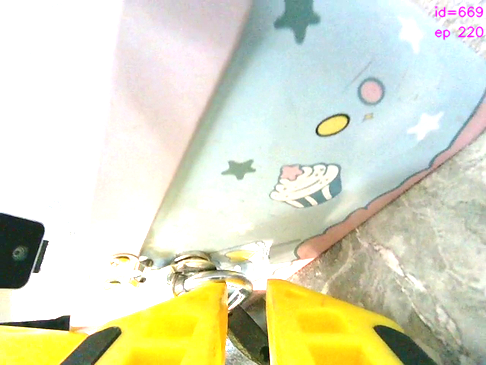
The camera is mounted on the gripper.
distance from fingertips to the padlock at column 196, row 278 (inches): 0.7
